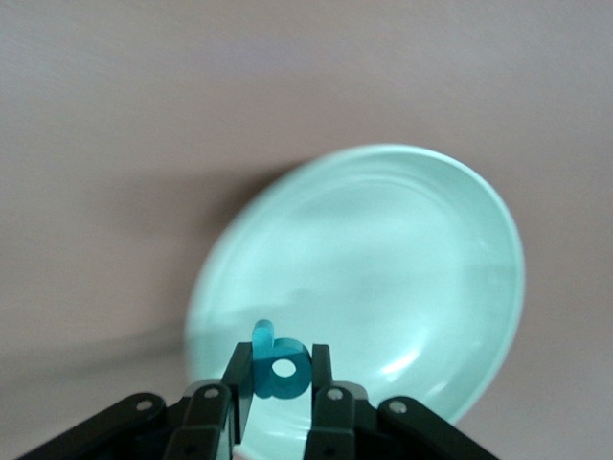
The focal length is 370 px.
Would you say point <433, 215> lies more than 11 in from where the camera is?
nope
Which sits further from the lens, point <211, 60> or the green plate at pixel <402, 249>?
the green plate at pixel <402, 249>
Which of these is closer to the viewer: point <328, 377> or point <555, 162>?
point <328, 377>
Estimate depth: point <595, 48>.
9.2 in
Find the real distance, not the image one, between point <335, 250> and the green plate at pixel <402, 249>.
1.7 in
Need depth of point <400, 225> from the camera.
8.4 in
how far away is point <335, 250> from the camera in this shot
8.1 in
Based on this photo, what's the distance between point <595, 48> and point <555, 162>?
2.9 in
